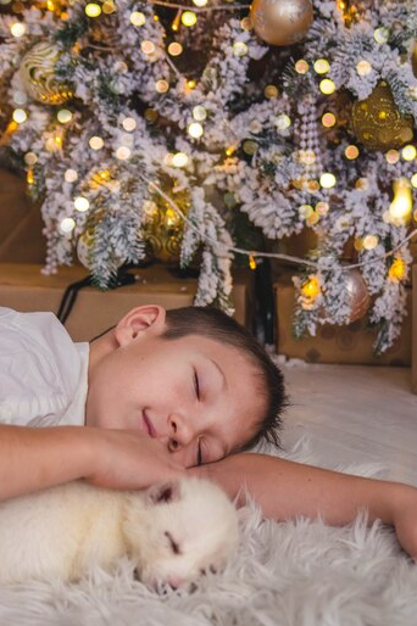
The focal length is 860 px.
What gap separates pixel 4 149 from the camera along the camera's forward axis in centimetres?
240

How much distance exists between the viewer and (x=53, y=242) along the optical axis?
1881 millimetres

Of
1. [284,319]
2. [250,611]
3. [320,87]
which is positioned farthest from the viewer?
[284,319]

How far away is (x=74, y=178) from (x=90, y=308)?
0.93 feet

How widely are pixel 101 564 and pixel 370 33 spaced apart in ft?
3.90

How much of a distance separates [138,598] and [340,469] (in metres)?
0.52

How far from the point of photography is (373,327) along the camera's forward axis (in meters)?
1.89

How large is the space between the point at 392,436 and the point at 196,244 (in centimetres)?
62

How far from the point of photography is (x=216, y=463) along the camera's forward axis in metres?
1.08

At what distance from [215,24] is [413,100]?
1.63 feet

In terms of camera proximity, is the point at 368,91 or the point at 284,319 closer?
the point at 368,91

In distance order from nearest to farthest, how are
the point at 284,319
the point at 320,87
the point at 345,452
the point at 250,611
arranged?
the point at 250,611, the point at 345,452, the point at 320,87, the point at 284,319

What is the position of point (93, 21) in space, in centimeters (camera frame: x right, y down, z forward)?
(-24, -62, 182)

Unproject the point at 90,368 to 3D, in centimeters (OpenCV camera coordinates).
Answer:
(-15, 7, 111)

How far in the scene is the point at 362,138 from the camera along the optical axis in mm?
1691

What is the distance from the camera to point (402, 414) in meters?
1.62

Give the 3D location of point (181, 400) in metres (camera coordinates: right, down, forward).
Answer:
(-0.03, 0.10, 1.03)

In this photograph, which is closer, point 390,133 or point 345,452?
point 345,452

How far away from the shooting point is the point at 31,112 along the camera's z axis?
1.84 m

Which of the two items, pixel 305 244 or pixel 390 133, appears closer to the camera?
pixel 390 133

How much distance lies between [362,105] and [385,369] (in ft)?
2.01

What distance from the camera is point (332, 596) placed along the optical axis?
0.77 metres

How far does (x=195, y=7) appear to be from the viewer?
1.78m
